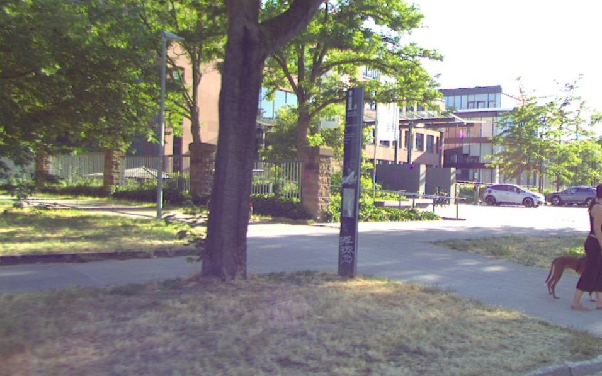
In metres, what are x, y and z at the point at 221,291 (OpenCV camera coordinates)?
(-0.92, 1.16, 7.36)

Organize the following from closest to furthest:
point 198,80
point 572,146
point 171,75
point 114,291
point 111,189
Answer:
point 114,291 → point 171,75 → point 111,189 → point 198,80 → point 572,146

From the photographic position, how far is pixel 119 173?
26.2 metres

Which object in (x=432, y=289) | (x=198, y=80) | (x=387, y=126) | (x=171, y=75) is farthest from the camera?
(x=198, y=80)

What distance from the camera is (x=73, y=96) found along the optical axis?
63.4 ft

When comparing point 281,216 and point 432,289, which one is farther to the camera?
point 281,216

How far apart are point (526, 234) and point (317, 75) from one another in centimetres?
919

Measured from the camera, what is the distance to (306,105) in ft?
68.8

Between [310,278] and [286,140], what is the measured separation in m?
20.0

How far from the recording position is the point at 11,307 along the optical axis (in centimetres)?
642

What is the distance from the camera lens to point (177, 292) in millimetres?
7380

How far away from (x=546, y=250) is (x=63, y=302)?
10147 millimetres

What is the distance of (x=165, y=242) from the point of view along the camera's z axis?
37.6 feet

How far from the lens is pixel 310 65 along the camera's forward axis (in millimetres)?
21491

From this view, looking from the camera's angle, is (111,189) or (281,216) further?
(111,189)

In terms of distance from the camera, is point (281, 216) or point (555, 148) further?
point (555, 148)

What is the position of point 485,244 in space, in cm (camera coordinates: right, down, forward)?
(408, 121, 1350)

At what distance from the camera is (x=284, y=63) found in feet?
67.0

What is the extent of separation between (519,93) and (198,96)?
82.7 feet

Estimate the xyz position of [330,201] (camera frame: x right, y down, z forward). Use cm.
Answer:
(105, 46, 2212)

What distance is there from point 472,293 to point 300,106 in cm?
1286

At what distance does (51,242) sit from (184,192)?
337cm

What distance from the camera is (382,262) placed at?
1078 centimetres
